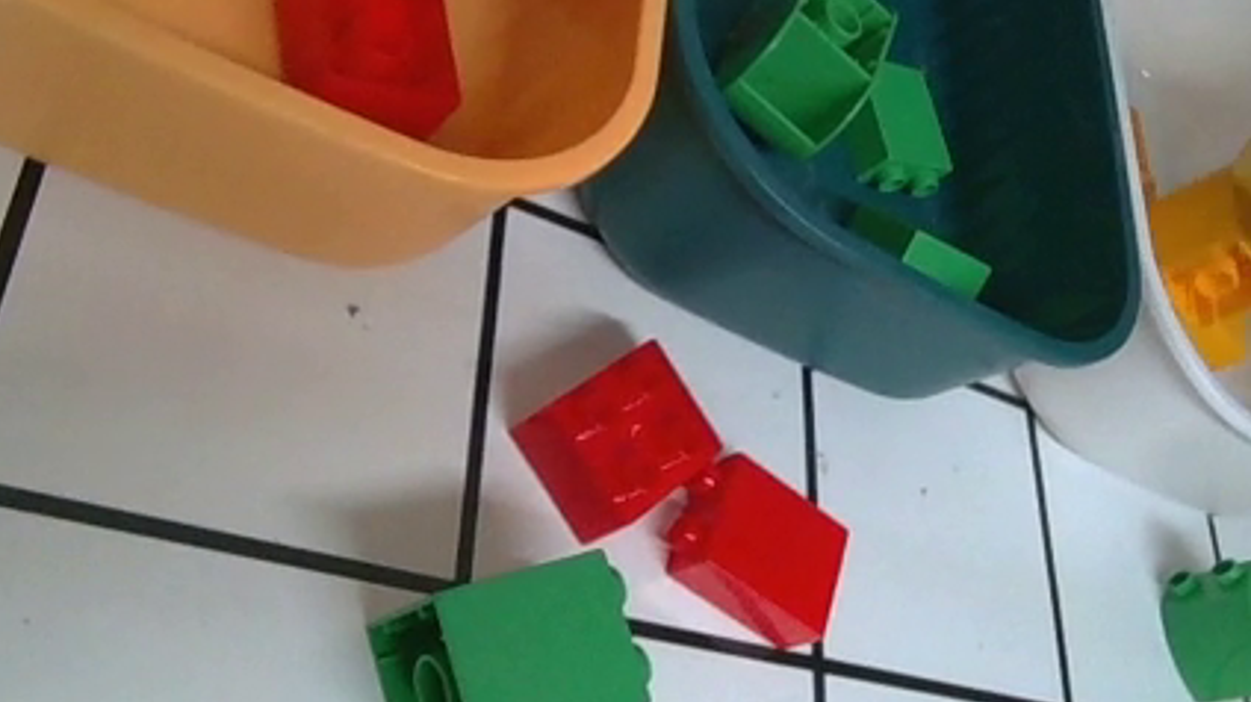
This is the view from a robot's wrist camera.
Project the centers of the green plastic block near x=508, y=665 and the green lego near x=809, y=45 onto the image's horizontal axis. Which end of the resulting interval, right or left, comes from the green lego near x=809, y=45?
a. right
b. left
a

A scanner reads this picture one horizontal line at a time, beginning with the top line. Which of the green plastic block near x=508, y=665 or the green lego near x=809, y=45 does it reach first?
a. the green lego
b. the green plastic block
a

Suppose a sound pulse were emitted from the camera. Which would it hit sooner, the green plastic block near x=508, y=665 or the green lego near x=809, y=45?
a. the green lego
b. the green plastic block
b

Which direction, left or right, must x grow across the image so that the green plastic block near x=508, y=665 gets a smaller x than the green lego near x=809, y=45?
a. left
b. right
b

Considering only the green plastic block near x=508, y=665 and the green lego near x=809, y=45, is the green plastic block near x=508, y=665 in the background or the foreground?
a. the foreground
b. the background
a

